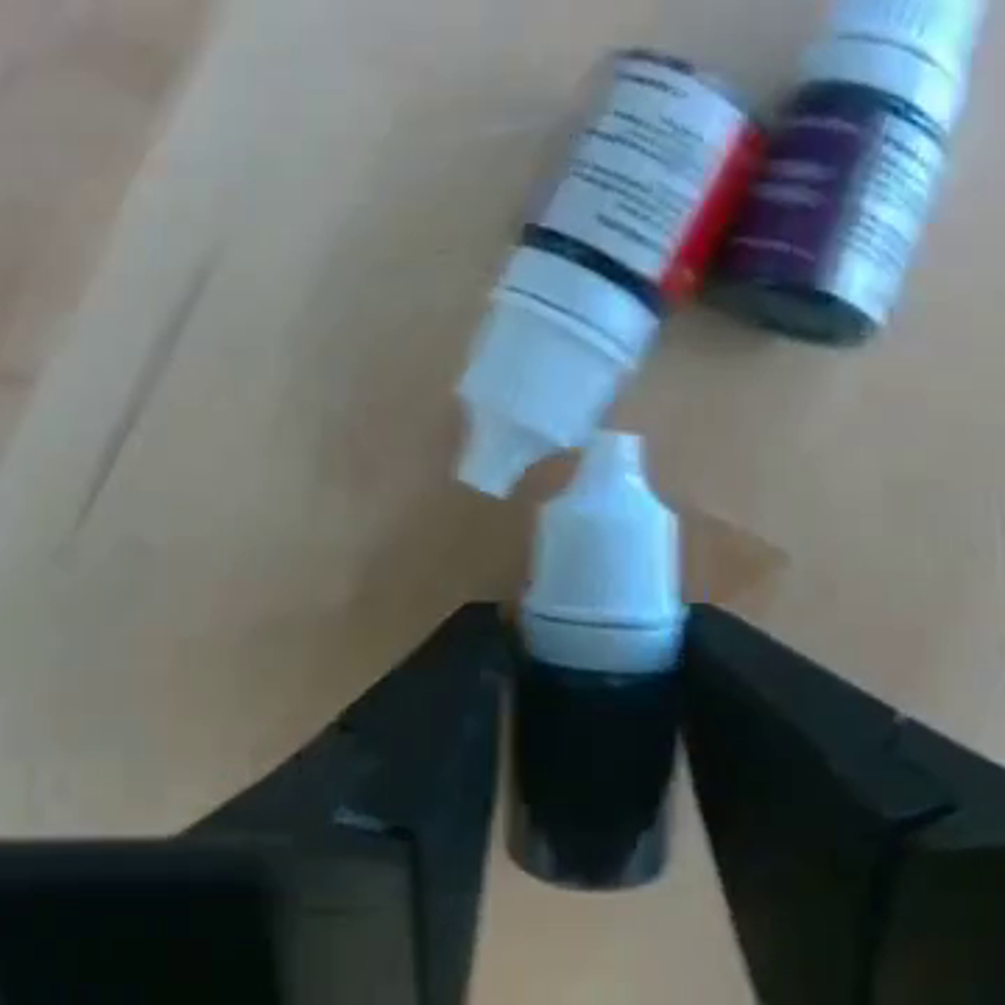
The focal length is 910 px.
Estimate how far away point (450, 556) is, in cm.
10.6
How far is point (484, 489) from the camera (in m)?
0.097
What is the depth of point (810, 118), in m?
0.090
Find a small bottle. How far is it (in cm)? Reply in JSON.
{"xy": [813, 261], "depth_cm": 8.9}
